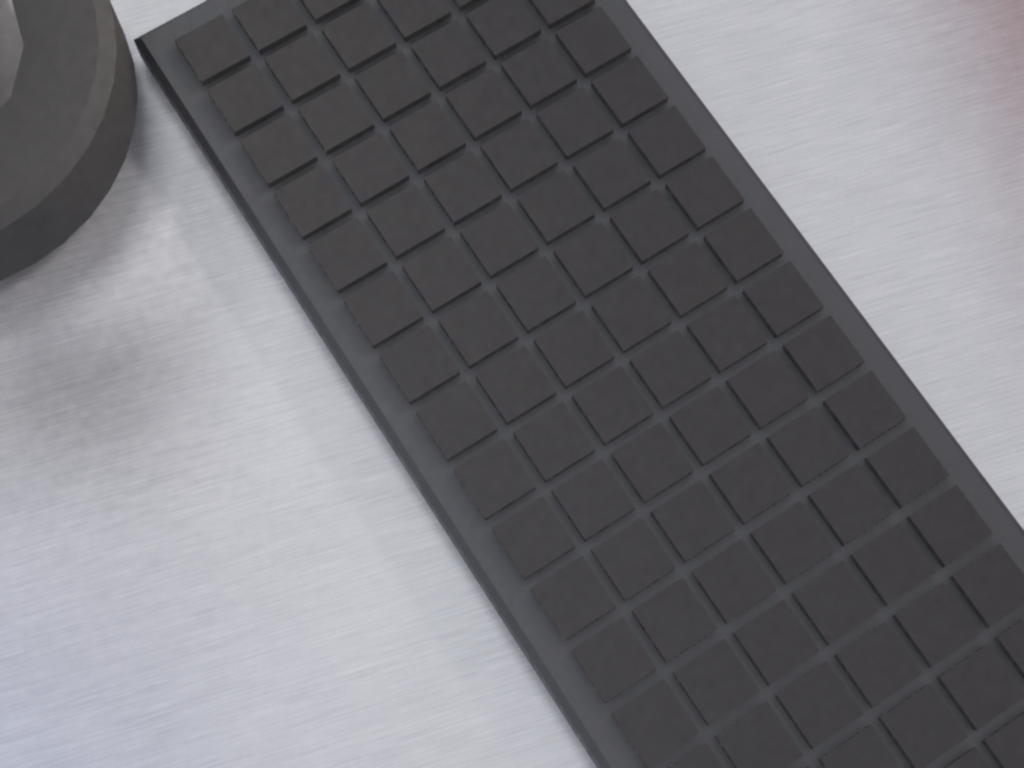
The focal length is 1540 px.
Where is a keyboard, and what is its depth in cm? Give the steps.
Pixel: (618, 380)
Endpoints: (426, 501), (814, 252)
Size in pixels = sqrt((814 - 426)**2 + (501 - 252)**2) = 461 px
True size ~ 13.0 cm
Distance = focal length * true size / size in pixels = 1540 * 13.0 / 461 = 43.4 cm
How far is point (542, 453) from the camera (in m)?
0.413
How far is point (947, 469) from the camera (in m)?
0.416
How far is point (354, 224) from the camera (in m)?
0.432
